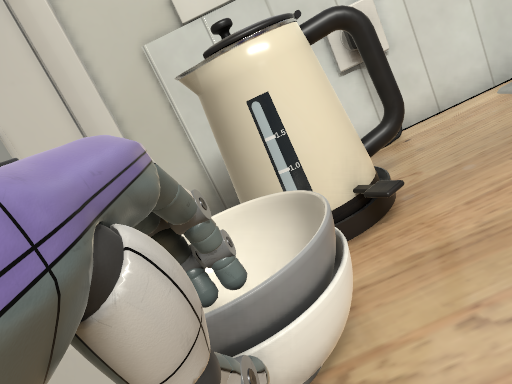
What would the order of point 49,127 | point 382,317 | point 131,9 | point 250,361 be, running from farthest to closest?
point 49,127
point 131,9
point 382,317
point 250,361

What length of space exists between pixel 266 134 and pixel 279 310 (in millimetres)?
214

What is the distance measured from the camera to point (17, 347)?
5.8 centimetres

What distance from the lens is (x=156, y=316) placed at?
88mm

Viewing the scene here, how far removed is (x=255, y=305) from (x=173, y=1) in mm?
521

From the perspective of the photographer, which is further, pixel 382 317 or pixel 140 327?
pixel 382 317

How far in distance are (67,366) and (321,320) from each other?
0.702 meters

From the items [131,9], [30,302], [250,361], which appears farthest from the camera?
[131,9]

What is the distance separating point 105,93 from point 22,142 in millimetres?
155

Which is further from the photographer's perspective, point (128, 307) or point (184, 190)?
point (184, 190)

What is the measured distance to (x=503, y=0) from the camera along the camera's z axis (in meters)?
0.605

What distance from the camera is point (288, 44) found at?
36.5cm

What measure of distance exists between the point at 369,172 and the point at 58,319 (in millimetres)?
373

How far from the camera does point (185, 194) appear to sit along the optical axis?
16.1 centimetres

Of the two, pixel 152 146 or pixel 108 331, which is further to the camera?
pixel 152 146

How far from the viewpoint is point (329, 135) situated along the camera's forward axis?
1.238 ft

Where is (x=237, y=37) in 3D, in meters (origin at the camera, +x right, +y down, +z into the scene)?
(-0.017, -0.140, 0.354)

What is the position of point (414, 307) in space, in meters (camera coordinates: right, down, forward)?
(0.105, 0.076, 0.259)

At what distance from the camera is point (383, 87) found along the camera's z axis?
1.391ft

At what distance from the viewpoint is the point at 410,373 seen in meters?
0.214

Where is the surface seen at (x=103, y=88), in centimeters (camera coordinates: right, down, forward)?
(-23.4, -15.9, 59.9)

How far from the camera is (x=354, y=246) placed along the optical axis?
366 mm
